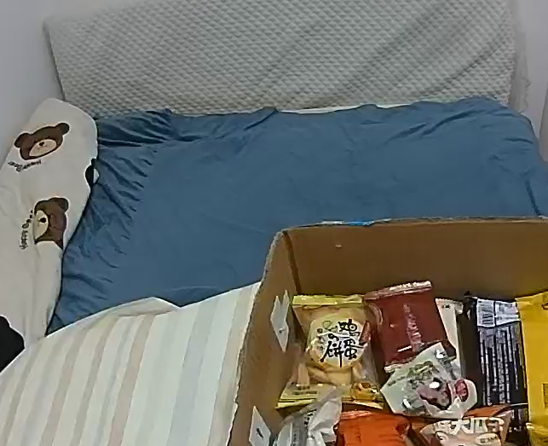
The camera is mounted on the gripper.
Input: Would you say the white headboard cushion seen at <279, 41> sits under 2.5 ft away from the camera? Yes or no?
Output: No.
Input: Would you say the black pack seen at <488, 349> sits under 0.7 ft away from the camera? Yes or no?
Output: No.
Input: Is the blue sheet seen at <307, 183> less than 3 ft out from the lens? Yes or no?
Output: No.
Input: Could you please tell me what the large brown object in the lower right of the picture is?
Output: An open cardboard box
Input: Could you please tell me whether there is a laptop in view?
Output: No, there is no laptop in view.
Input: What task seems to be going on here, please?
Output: Packing or unpacking snacks
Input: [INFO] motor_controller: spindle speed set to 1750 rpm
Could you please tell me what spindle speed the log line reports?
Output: 1750 rpm
